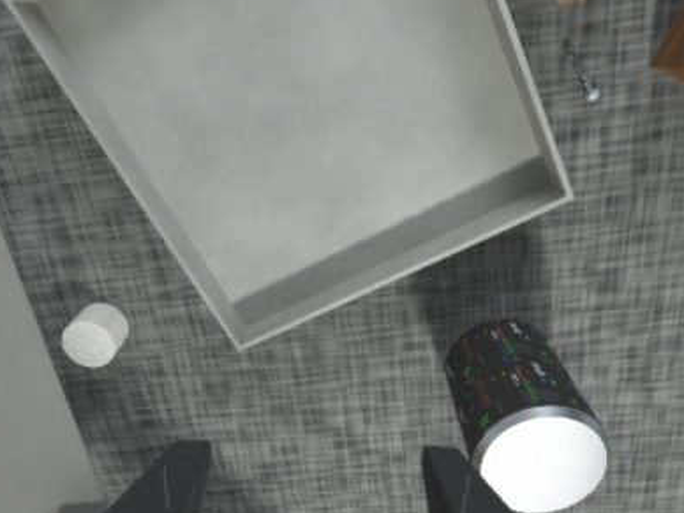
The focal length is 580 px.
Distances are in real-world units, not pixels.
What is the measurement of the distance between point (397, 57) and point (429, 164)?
0.06 m

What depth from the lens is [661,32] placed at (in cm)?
34.0

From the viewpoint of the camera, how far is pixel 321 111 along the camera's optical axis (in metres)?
0.35

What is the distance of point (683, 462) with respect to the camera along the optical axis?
0.45 metres

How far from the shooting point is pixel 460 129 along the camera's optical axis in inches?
13.97

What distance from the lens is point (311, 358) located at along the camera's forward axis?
414 mm

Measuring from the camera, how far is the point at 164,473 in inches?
3.92

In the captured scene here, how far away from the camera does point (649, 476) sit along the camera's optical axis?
45.0cm

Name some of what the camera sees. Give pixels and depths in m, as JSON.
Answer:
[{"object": "bolt", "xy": [582, 76], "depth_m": 0.343}, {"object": "cylinder", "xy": [96, 335], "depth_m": 0.377}, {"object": "can", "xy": [524, 416], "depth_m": 0.302}, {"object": "tray", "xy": [300, 87], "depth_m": 0.347}]

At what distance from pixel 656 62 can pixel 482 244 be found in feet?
0.44

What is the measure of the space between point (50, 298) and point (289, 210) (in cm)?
18.2

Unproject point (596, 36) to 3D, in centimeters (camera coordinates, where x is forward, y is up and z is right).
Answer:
(34.0, 12.0, 14.0)

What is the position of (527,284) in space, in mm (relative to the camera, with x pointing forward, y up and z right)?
(393, -20, 123)

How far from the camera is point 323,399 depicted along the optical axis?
427 mm

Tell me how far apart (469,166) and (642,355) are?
0.19 metres
